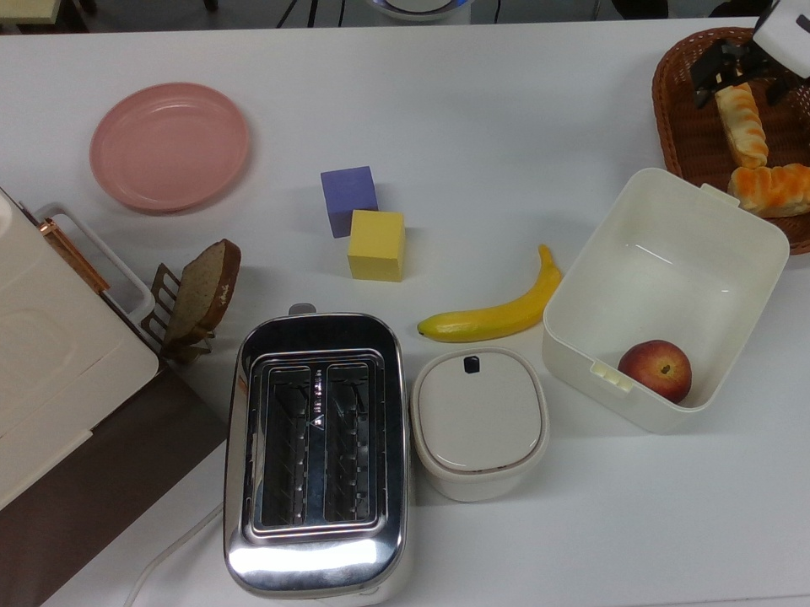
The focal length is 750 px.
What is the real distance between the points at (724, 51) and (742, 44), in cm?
2.7
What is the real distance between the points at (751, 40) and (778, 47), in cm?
9.9
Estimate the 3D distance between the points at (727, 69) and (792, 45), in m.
0.143
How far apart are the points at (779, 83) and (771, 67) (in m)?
0.085
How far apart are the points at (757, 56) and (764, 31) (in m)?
0.102
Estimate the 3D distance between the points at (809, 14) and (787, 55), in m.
0.038
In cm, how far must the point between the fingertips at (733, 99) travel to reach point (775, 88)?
4.8
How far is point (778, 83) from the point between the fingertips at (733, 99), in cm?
5.1
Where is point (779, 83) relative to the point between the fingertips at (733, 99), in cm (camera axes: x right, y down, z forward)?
4.7, -1.4, -1.6
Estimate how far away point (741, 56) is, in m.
0.780
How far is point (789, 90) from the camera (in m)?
0.850
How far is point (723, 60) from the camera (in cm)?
76.8
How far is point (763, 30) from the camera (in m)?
0.676
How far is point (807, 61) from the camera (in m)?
0.670
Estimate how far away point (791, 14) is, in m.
0.668
